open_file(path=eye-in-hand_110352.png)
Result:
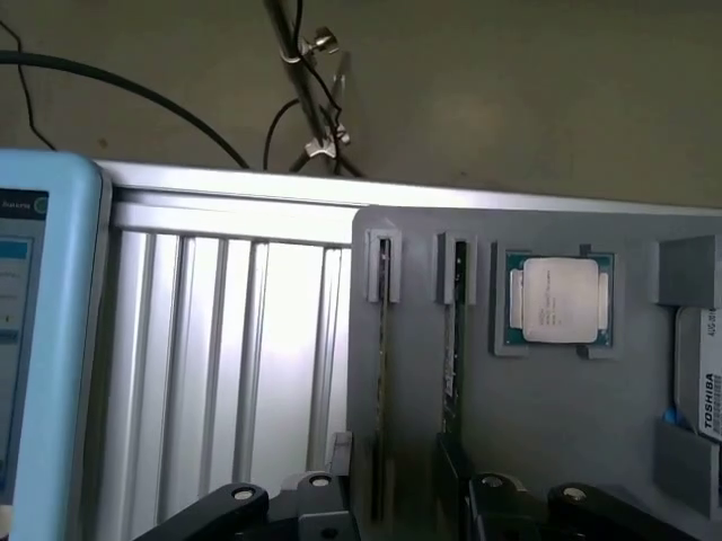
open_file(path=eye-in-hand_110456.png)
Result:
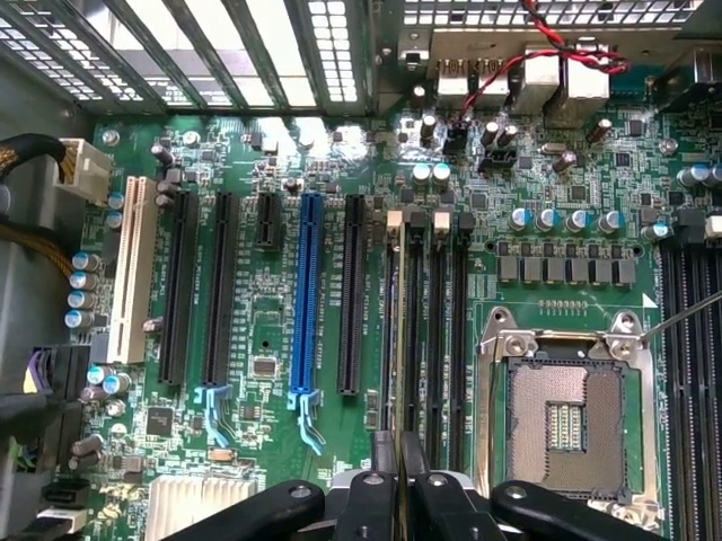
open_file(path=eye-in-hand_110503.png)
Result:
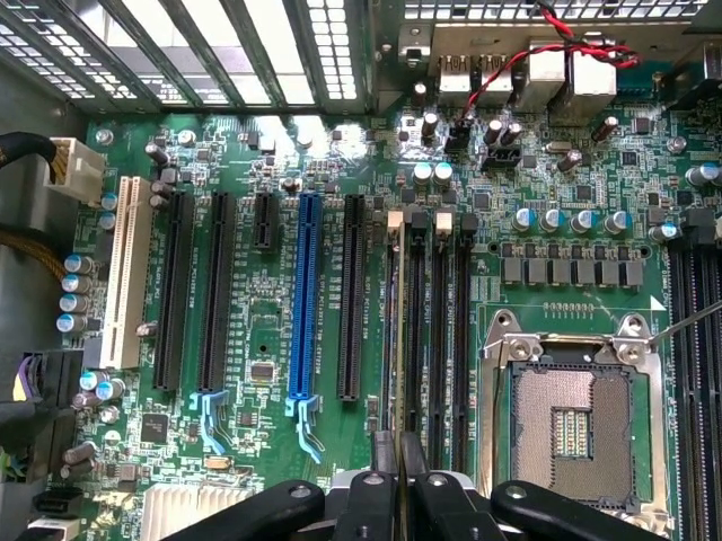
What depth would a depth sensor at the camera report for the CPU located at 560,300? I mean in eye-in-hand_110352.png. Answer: 21.8 centimeters
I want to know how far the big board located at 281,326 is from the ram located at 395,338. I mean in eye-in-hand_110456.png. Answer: 5.3 centimeters
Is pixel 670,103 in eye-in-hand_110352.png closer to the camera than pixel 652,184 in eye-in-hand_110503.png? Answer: no
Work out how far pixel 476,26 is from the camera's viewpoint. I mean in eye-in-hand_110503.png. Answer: 17.7 centimeters
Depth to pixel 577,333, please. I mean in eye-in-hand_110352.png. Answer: 21.8 centimeters
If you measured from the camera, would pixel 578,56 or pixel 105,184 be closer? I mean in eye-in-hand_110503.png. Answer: pixel 578,56
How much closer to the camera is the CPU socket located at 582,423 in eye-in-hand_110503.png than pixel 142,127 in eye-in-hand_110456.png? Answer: 3.7 centimeters
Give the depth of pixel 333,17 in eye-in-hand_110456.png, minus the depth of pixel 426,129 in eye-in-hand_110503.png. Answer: -5.3 centimeters
